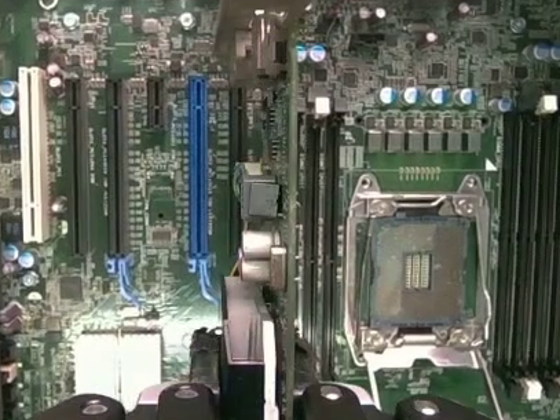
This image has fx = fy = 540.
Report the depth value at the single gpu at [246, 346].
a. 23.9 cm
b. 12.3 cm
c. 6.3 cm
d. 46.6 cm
b. 12.3 cm
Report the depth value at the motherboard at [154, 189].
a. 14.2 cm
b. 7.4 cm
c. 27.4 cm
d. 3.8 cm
c. 27.4 cm
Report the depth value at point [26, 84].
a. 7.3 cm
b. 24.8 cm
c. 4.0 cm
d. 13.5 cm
b. 24.8 cm
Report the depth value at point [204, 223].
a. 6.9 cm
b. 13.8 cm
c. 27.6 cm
c. 27.6 cm
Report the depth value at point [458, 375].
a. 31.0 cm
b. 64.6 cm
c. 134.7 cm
a. 31.0 cm
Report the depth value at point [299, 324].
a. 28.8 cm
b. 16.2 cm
a. 28.8 cm
